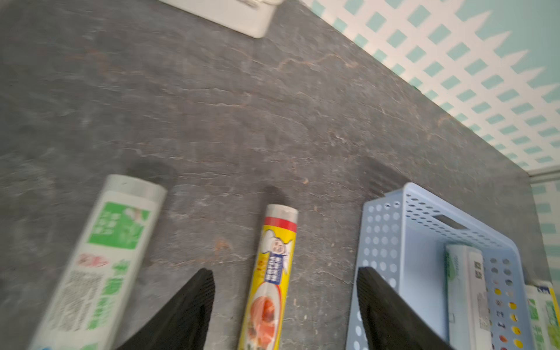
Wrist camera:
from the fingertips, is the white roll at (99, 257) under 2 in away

no

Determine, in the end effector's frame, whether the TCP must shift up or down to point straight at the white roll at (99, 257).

down

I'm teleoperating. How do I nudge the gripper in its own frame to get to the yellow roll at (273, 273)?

0.4 in to the left / 3.8 in down / 3.0 in forward

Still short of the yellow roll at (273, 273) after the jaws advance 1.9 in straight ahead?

yes

